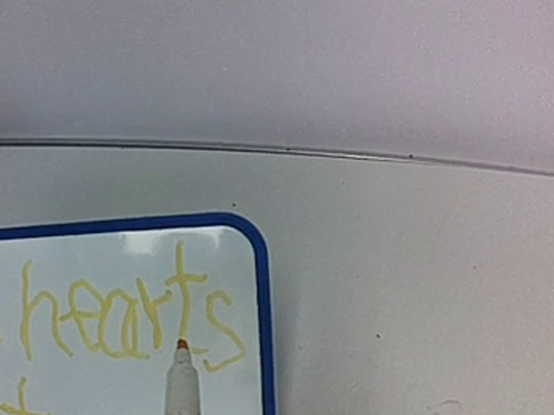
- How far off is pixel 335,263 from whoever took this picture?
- 49.7 cm
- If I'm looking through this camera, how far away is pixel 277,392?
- 39.3 cm
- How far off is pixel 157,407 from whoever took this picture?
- 25.6 cm
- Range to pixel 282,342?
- 42.9 cm
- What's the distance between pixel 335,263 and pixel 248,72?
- 26.0 cm
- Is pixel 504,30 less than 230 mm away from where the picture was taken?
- No
